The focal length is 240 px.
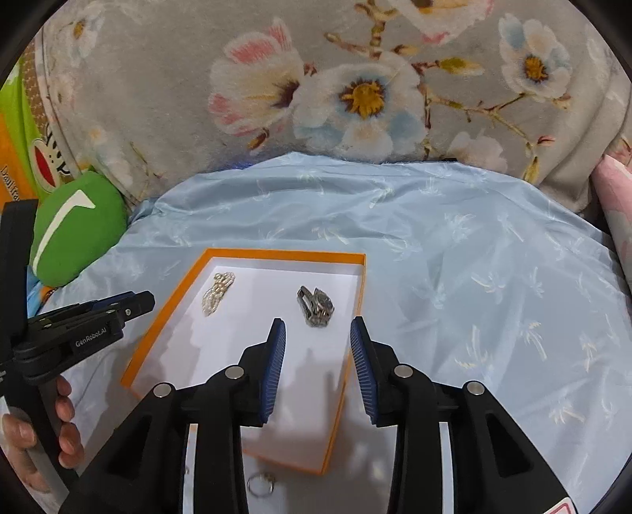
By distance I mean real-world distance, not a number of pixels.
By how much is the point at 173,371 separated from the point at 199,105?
1.353 feet

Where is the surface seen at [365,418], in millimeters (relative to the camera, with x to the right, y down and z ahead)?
(37, 117, 159)

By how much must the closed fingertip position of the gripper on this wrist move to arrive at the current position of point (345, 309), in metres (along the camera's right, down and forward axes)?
(0.027, 0.007, 0.111)

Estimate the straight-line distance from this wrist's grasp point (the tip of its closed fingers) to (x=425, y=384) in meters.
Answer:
0.070

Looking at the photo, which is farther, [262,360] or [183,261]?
[183,261]

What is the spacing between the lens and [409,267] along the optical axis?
0.264m

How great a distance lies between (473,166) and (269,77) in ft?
1.261

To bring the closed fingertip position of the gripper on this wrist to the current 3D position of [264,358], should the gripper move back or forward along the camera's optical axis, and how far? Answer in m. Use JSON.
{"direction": "back", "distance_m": 0.043}

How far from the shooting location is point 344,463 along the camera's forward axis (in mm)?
134

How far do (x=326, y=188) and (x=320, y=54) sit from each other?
0.688 feet

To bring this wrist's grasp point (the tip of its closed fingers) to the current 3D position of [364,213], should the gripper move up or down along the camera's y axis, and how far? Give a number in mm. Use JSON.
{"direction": "up", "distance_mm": 106}

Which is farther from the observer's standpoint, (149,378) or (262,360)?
(149,378)

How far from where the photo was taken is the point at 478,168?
349 mm

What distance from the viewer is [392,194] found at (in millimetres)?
317

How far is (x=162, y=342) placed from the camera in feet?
0.739

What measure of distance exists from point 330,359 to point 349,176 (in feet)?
0.800

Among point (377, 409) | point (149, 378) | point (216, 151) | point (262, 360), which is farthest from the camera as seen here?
point (216, 151)

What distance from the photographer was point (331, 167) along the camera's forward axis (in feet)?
1.145

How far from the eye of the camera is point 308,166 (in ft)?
1.162

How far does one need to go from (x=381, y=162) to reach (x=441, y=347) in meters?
0.329

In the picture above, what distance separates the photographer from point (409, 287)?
0.797 ft

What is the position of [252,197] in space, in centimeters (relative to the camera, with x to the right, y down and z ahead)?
(-10.4, -10.9, 37.0)

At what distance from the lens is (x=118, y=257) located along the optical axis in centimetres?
37.7

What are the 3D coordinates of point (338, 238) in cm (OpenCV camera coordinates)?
(2.8, -3.6, 32.5)

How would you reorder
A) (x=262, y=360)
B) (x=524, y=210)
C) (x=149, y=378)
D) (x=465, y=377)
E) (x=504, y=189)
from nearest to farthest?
(x=262, y=360) < (x=465, y=377) < (x=149, y=378) < (x=524, y=210) < (x=504, y=189)

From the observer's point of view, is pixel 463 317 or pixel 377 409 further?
pixel 463 317

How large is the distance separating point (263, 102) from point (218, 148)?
0.134 m
